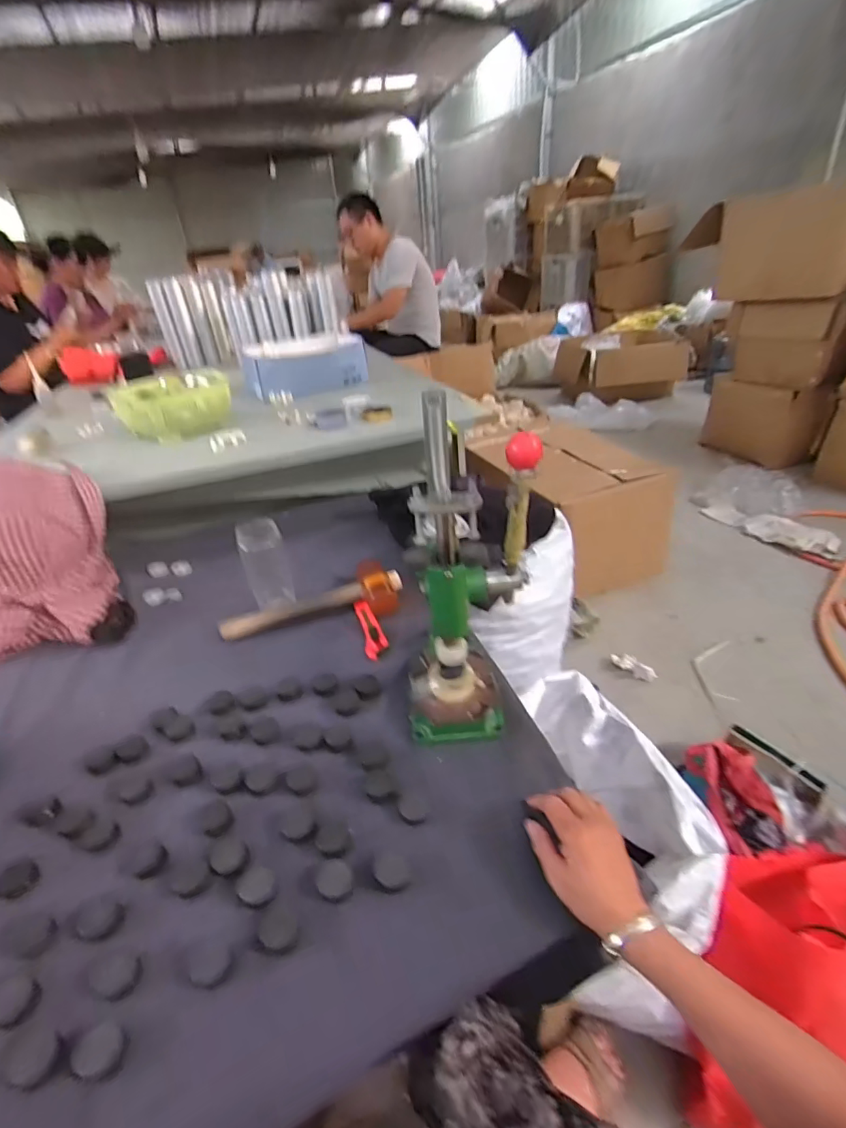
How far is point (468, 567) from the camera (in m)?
0.488
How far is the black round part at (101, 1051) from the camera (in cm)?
37.9
